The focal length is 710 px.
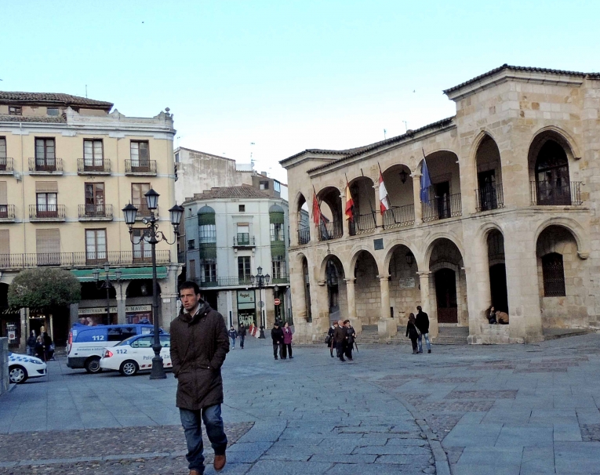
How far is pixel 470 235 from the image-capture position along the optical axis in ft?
85.5

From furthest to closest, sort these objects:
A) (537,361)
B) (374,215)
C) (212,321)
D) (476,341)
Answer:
(374,215)
(476,341)
(537,361)
(212,321)

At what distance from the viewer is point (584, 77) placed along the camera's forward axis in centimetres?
2507

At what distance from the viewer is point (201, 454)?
20.9 feet

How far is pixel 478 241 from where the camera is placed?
84.8 ft

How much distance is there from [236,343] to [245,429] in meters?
35.0

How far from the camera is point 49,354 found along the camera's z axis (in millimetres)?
34037

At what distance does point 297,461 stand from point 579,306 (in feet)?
67.3

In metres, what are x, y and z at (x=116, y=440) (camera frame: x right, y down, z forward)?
(-2.40, 2.65, 9.10)

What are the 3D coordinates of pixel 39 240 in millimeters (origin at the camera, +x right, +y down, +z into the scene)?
(-16682, 176, 44650)

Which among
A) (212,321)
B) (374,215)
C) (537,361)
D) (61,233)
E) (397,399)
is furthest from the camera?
(61,233)

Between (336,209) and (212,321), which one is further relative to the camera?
(336,209)

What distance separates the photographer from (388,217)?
111 ft

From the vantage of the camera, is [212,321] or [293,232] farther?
[293,232]

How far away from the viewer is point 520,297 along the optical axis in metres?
23.9

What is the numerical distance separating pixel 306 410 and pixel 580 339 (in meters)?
14.7

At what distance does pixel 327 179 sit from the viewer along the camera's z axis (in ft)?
116

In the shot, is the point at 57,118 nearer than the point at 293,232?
No

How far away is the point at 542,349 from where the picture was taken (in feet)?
68.8

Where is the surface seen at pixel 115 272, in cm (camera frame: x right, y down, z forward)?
(-1183, 224, 4484)

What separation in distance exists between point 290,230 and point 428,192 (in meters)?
10.0

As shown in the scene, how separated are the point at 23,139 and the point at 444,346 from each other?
3169 centimetres

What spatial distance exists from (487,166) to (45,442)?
23139 mm
